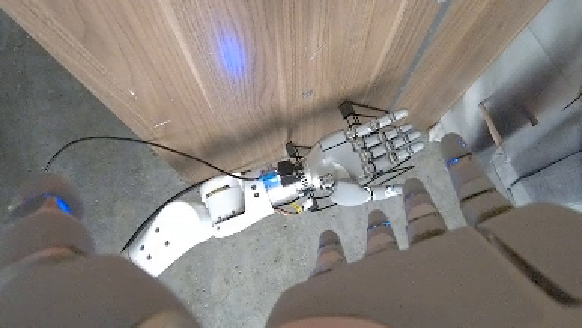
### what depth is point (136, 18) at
12.2 inches from the camera.

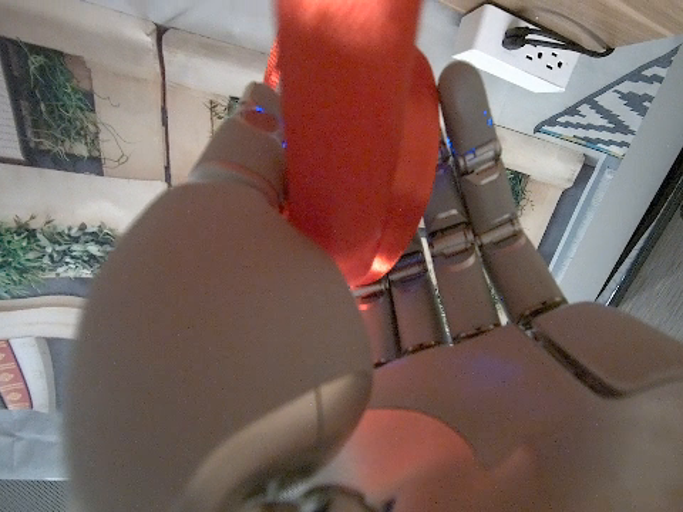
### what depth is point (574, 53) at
14.0 inches from the camera.

